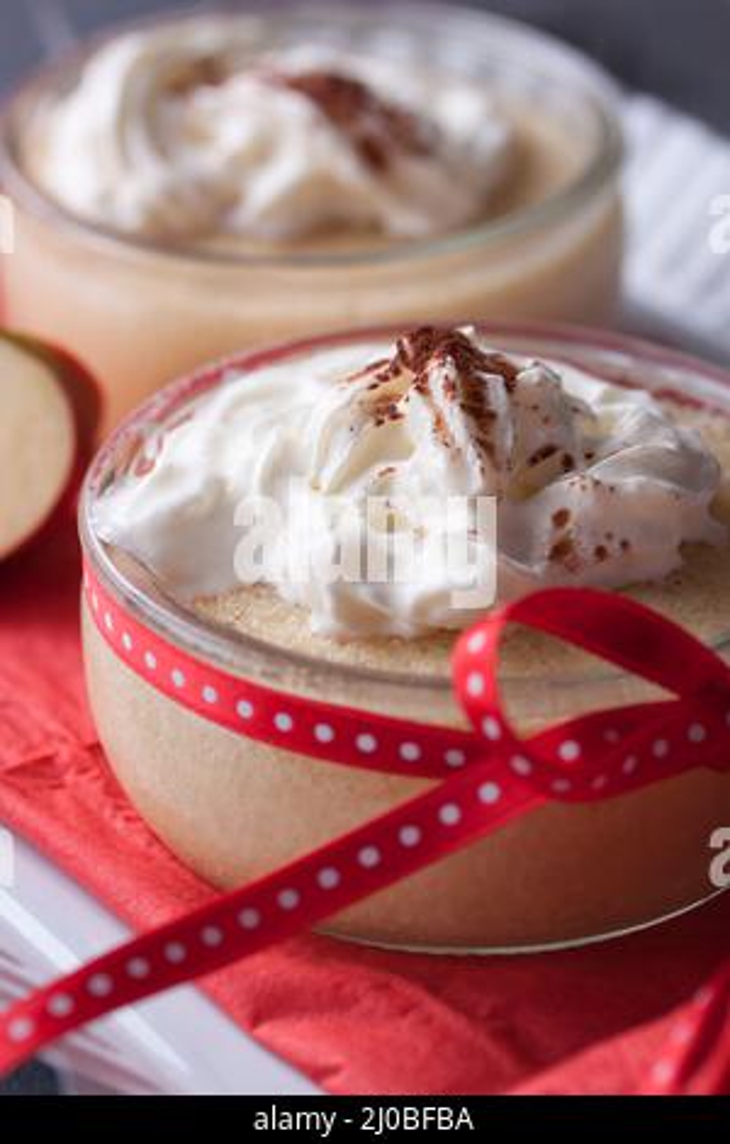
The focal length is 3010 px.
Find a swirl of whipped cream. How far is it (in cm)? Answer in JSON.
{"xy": [266, 139], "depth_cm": 40.0}
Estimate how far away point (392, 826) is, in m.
0.298
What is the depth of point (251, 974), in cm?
30.8
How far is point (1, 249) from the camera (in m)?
0.406
